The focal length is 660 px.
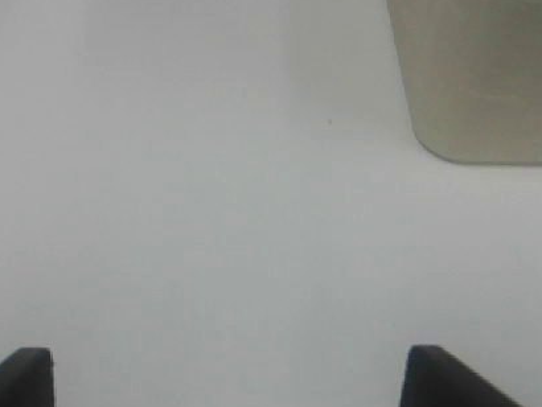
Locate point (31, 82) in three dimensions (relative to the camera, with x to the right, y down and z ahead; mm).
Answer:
(-177, -89, 483)

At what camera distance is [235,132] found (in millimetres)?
464

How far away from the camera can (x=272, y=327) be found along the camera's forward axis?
37.7 cm

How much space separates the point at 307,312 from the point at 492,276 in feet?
0.373

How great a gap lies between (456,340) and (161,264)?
0.175m

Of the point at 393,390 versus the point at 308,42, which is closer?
the point at 393,390

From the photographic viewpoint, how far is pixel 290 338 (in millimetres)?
373

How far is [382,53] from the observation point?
0.518 metres

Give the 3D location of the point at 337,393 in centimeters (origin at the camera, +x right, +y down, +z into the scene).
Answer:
(3.6, 10.2, 35.6)

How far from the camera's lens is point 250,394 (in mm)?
353

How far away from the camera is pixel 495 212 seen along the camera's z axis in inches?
17.06

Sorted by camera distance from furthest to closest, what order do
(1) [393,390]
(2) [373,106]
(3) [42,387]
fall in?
1. (2) [373,106]
2. (1) [393,390]
3. (3) [42,387]

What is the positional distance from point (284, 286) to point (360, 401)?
0.257ft

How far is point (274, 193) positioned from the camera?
433 mm

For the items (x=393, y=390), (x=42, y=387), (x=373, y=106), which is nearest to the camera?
(x=42, y=387)

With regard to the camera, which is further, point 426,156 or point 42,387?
point 426,156

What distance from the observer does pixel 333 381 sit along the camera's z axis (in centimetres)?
36.0

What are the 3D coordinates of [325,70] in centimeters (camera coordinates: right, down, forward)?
(4.1, -10.0, 50.5)

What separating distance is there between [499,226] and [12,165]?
318 millimetres

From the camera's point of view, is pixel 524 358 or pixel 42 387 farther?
pixel 524 358

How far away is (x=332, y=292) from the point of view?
1.286 ft

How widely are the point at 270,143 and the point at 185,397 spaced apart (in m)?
0.188

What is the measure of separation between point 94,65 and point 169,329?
0.753 ft
